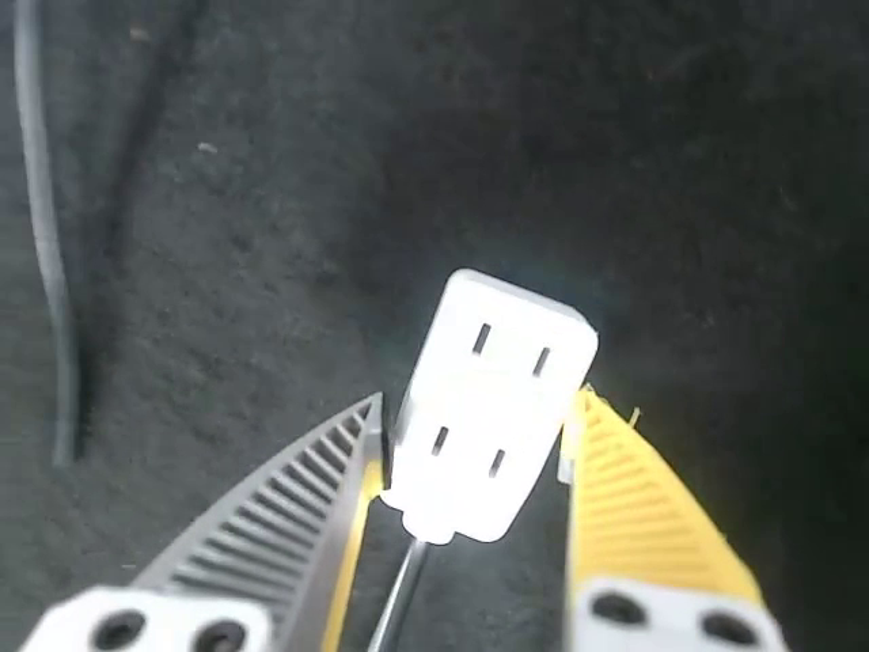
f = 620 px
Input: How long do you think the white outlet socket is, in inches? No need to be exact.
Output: 2 inches
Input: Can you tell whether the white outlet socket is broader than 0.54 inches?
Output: yep
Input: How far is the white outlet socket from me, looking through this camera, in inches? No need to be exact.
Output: 5 inches
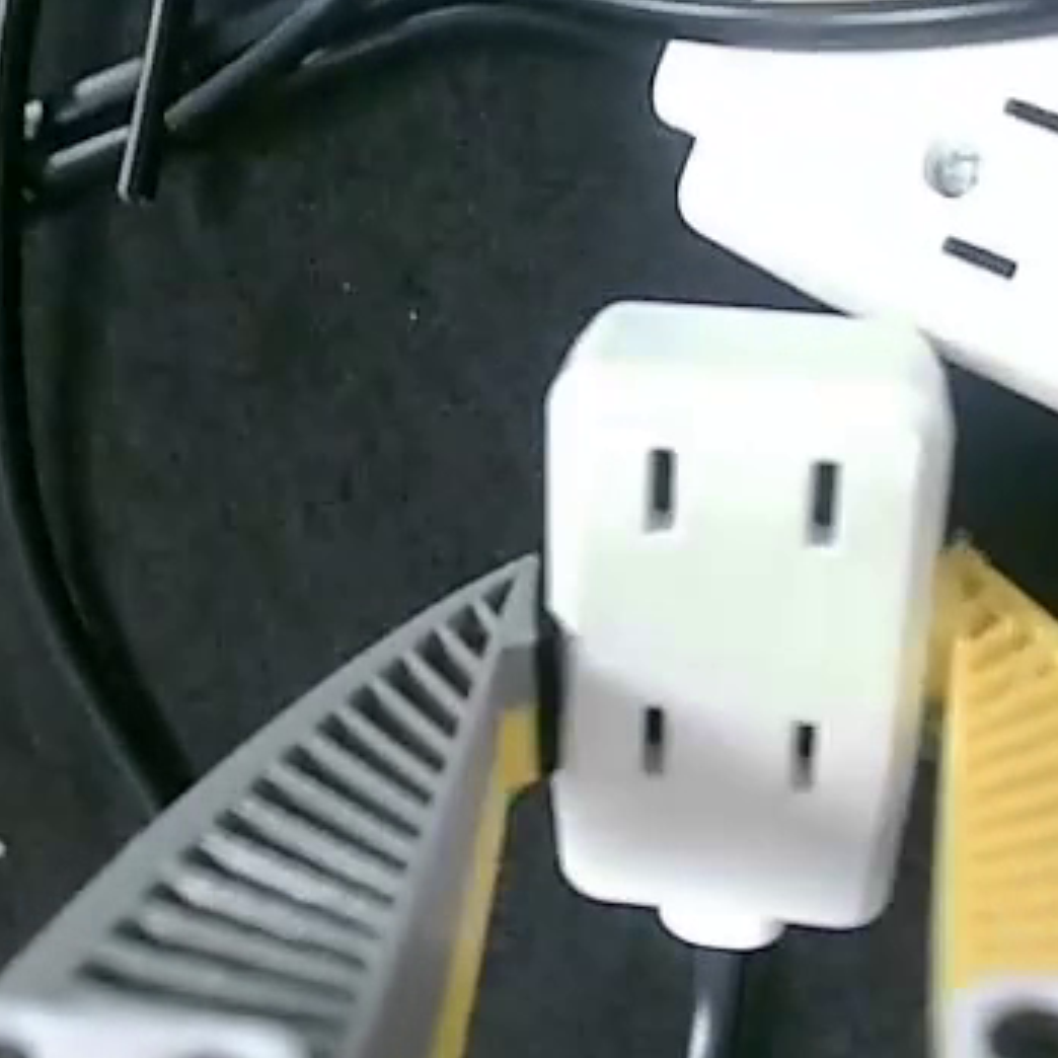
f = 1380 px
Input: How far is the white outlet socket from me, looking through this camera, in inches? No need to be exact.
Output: 4 inches
